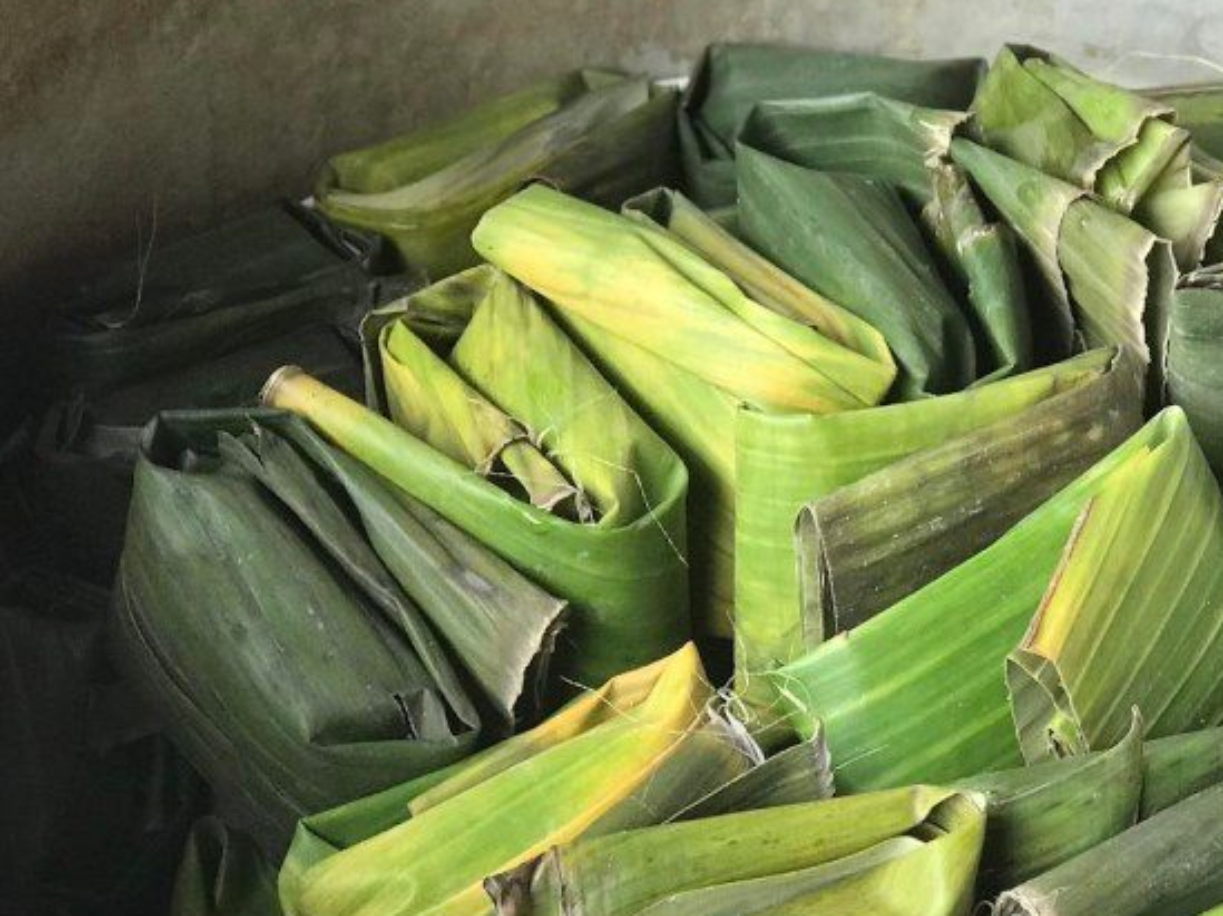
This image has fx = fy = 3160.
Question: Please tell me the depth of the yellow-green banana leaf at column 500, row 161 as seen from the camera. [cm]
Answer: 102.6 cm

